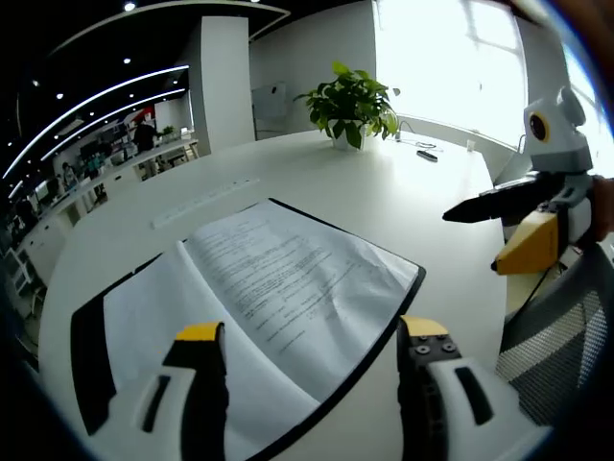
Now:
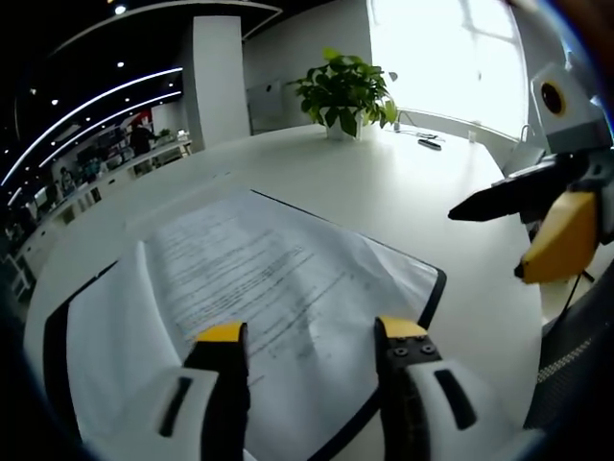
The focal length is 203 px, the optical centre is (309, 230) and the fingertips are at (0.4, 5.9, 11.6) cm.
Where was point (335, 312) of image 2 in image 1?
[348, 290]
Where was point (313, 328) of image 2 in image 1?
[335, 302]
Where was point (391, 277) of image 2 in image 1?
[387, 267]
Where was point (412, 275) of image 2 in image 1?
[401, 267]
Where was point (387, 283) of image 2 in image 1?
[384, 270]
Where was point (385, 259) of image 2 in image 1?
[382, 257]
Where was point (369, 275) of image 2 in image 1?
[371, 265]
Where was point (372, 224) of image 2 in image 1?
[373, 230]
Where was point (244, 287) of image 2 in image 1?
[283, 275]
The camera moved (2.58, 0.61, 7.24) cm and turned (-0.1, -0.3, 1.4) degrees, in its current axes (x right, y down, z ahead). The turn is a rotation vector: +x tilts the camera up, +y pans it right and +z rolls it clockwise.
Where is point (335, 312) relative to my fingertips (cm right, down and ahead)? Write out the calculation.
In image 1: (348, 290)
Lens distortion: small
Without the rotation = (348, 290) rotated by (0.1, 0.3, -1.4) degrees = (351, 289)
Disparity in y = 289 − 312 = -23 px
Pixels from centre = 289 − 230 = 59 px
Depth = (focal length × move down − pixels from centre × move ahead) / disparity = (203 × 0.61 − 59 × 7.24) / (-23) = (123.83 − 427.16) / (-23) = -303.33 / (-23) = 13.2 cm
Right of the camera ≈ 1.8 cm
Down from the camera ≈ 5.7 cm
From the fingertips = (right, down, depth) − fingertips = (1.8, 5.7, 13.2) − (0.4, 5.9, 11.6) = (1.4, -0.2, 1.6) cm
Would closing now pinch that exact spot? no
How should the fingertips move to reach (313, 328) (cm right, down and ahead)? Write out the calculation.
In image 1: (335, 302)
Lens distortion: too large to triangulate
Depth by eye ≈ 11.8 cm
Right of the camera ≈ 0.3 cm
Down from the camera ≈ 6.3 cm
From the fingertips = (right, down, depth) − fingertips = (0.3, 6.3, 11.8) − (0.4, 5.9, 11.6) = (-0.1, 0.4, 0.2) cm
Would closing now pinch that exact spot? yes
